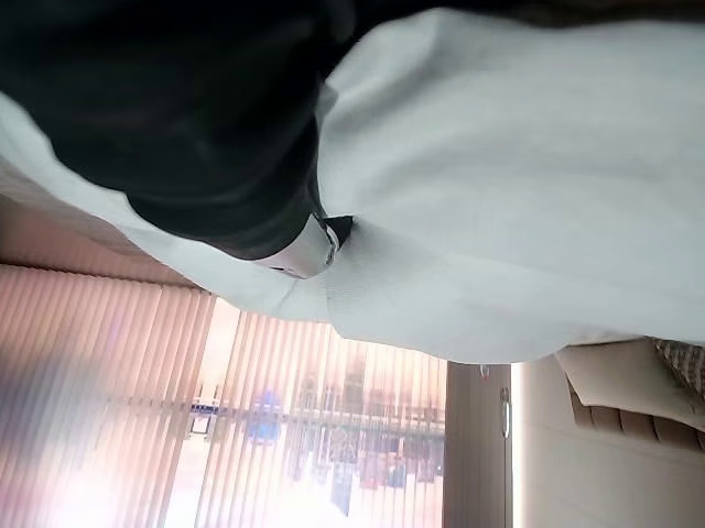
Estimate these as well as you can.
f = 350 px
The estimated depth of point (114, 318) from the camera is 1.9 m.
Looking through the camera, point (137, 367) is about 1.8 m away.
